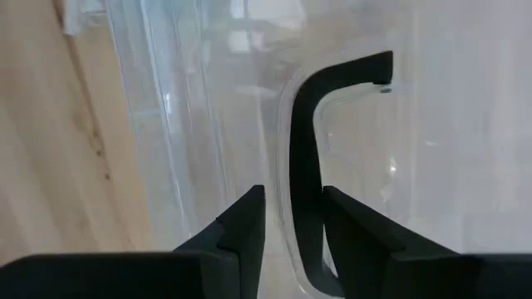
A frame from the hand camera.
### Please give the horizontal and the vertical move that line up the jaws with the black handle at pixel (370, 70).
Right 25 millimetres / up 49 millimetres

